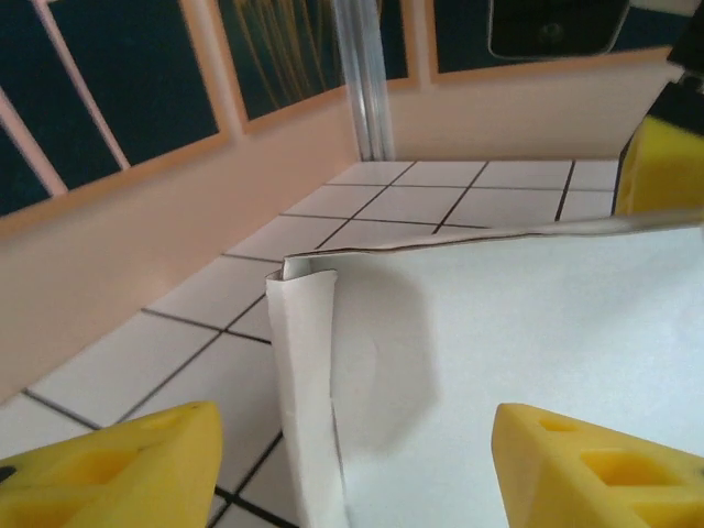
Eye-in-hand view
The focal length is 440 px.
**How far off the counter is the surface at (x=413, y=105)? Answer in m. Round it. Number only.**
0.07

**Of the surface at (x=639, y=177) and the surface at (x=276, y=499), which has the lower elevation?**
surface at (x=276, y=499)

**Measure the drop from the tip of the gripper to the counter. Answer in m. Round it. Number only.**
0.11

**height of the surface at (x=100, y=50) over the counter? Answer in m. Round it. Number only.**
0.20

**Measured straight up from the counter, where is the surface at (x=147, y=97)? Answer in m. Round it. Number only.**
0.16

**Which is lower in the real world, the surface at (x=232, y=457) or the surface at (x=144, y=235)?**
surface at (x=232, y=457)

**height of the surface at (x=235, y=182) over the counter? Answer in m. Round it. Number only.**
0.06

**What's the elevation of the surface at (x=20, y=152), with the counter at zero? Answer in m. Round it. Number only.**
0.14

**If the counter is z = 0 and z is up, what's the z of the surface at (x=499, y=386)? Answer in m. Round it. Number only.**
0.08

